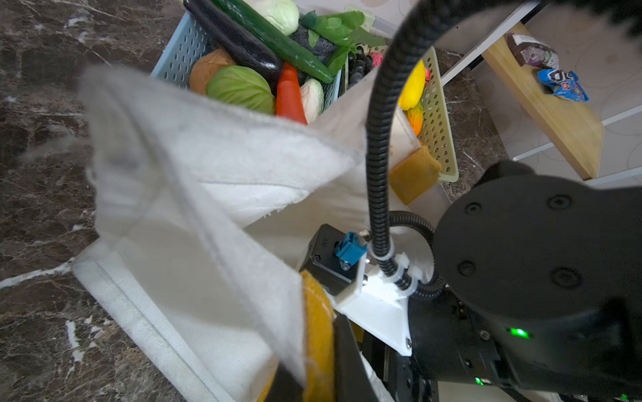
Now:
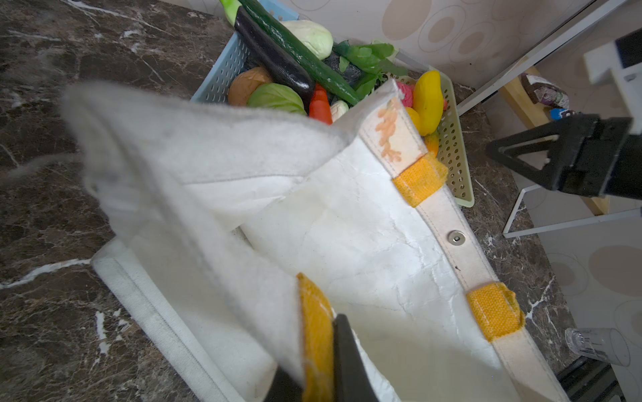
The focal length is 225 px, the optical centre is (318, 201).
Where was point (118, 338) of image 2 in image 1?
[92, 344]
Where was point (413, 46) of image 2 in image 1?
[393, 13]
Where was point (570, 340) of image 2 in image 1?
hidden
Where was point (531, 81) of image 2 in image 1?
[517, 42]
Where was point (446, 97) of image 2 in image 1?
[429, 67]
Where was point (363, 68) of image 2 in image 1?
[334, 40]
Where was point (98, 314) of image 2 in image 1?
[69, 323]
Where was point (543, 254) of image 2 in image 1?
hidden
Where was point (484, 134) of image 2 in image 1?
[473, 102]
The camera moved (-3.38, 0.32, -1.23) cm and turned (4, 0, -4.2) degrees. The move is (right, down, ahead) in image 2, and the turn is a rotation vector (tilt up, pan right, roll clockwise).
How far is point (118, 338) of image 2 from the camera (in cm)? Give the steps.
In image 1: (92, 344)
Lens distortion: small, but non-square pixels can throw off triangulation
Estimated depth ≈ 23.0 cm
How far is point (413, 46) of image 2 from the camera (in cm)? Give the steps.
In image 1: (393, 13)
Lens distortion: small, but non-square pixels can throw off triangulation
Estimated depth ≈ 56.0 cm
